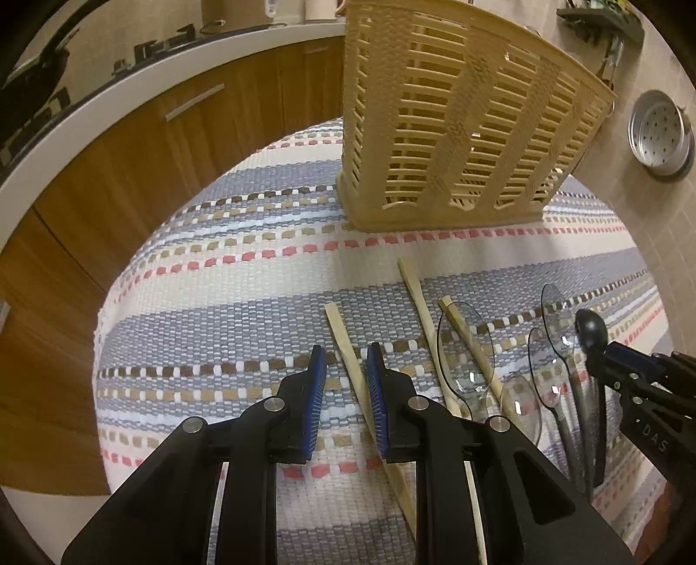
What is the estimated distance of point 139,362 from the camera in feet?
0.405

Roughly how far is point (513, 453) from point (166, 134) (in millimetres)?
522

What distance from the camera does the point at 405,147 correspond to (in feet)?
0.399

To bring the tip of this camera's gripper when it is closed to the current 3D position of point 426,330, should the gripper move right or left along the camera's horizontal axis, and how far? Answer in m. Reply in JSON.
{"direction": "right", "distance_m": 0.044}

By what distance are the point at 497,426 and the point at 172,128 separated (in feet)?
1.710

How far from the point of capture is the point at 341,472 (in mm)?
105

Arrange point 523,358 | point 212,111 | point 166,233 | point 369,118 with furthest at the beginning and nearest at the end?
point 212,111, point 166,233, point 523,358, point 369,118

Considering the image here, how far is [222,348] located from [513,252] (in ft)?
0.691

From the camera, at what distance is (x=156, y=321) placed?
13.7cm

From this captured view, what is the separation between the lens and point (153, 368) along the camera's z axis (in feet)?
0.403

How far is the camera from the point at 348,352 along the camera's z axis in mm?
133

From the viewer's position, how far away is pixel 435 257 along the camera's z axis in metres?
0.170

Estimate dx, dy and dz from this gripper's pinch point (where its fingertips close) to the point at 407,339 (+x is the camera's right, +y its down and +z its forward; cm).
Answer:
(3.3, -0.7, 1.1)

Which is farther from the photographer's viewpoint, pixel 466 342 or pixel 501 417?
pixel 466 342

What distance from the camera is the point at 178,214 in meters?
0.187

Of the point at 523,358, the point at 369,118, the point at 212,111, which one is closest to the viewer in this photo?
the point at 369,118

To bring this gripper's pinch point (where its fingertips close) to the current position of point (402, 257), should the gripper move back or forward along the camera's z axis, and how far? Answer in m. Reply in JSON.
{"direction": "forward", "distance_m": 0.035}

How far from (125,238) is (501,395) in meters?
0.503

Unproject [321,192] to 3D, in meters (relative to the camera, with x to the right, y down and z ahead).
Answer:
(-0.020, -0.074, 0.195)

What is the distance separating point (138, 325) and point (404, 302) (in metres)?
0.173

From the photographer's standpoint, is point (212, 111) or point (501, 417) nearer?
point (501, 417)

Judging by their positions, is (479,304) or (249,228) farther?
(249,228)

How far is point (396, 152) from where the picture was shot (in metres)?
0.125

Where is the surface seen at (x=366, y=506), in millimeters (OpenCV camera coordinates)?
(9, 104, 96)

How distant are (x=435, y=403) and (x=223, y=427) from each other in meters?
0.069

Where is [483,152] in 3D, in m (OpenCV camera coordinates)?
(0.078, -0.078, 0.125)

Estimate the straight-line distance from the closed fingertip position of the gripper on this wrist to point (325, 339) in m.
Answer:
0.017
